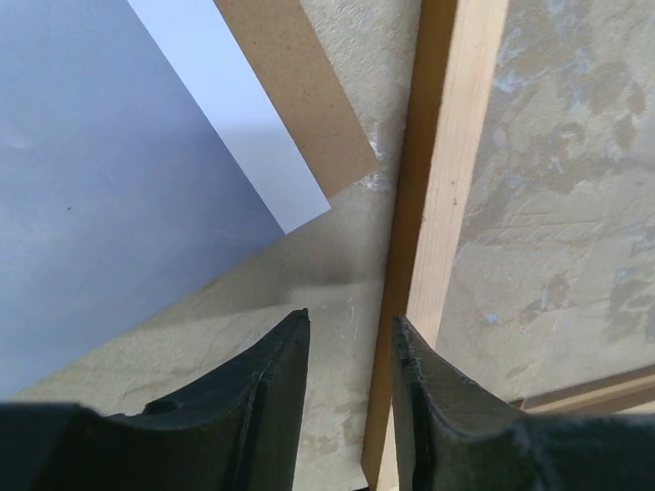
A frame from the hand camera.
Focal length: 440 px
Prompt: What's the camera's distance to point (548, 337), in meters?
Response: Approximately 0.214 meters.

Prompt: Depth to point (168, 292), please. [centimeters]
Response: Approximately 13.8 centimeters.

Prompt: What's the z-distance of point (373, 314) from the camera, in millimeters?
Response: Approximately 174 millimeters.

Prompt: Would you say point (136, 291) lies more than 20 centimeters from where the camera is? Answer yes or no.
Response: No.

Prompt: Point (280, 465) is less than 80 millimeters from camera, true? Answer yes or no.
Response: No.

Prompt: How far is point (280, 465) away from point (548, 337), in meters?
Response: Approximately 0.167 meters.

